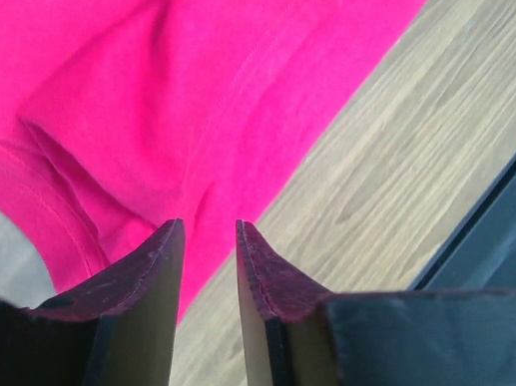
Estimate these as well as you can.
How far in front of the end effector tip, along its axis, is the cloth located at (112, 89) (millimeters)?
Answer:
The axial distance from the jaws to the cloth located at (112, 89) is 72 millimeters.
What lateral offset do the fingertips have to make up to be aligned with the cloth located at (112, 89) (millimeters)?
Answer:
The side-to-side move that centers the gripper on the cloth located at (112, 89) is 48 millimeters left.
